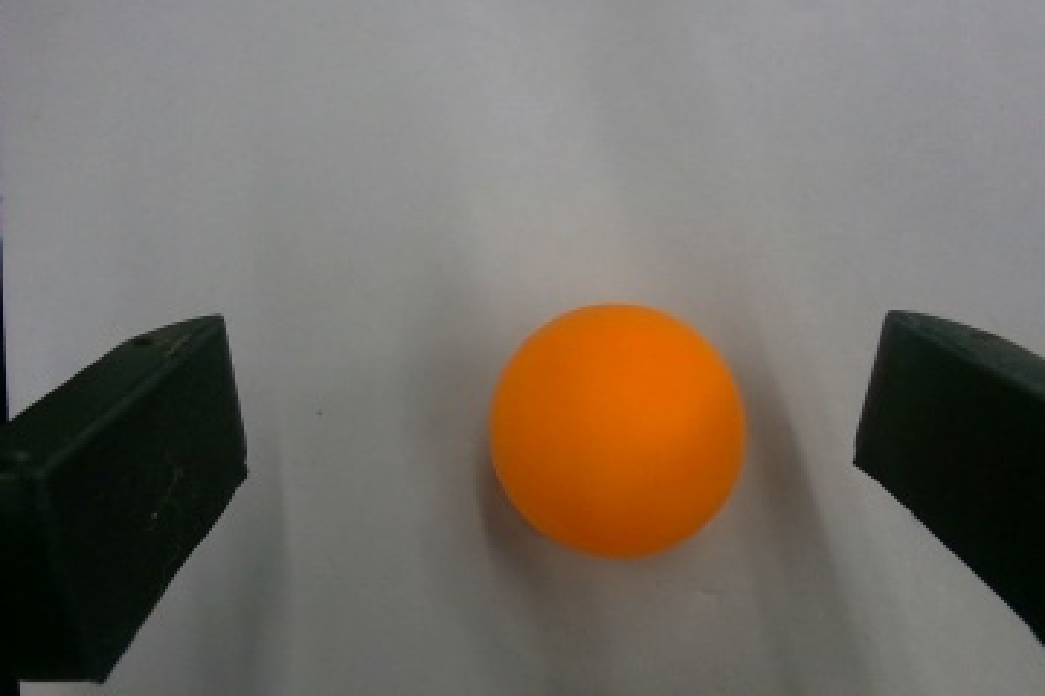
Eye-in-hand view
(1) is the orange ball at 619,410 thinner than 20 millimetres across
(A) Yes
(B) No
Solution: B
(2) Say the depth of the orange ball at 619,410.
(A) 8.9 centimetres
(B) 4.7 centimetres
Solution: A
